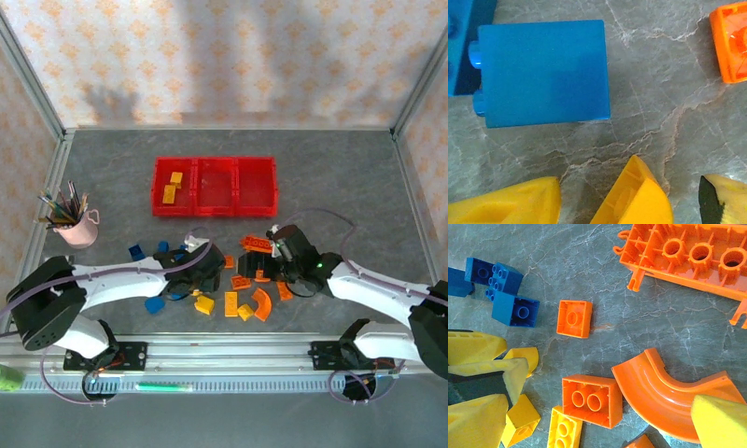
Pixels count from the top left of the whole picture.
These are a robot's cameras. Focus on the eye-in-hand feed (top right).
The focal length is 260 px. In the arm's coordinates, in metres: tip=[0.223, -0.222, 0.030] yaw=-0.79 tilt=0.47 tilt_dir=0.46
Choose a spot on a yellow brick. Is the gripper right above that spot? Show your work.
Yellow brick: at (628, 217)
Going straight down, the gripper lands at: (628, 188)
Offset right in the image ≈ -0.002 m
Offset up in the image ≈ -0.005 m
Image right, in the arm's axes = (cos(yaw), sin(yaw)) = (cos(-0.79), sin(-0.79)) = (0.704, -0.710)
Image up, in the arm's axes = (-sin(yaw), cos(yaw)) = (0.710, 0.704)
Move = offset right × image right + offset up × image up = -0.002 × (0.704, -0.710) + (-0.005) × (0.710, 0.704) = (-0.005, -0.002) m
Goal = tip + move = (0.223, -0.222) + (-0.005, -0.002) = (0.218, -0.224) m
Length of the move = √((-0.005)² + (-0.002)²) = 0.005 m
Lined up (within 0.02 m)? 0.005 < 0.02, so yes
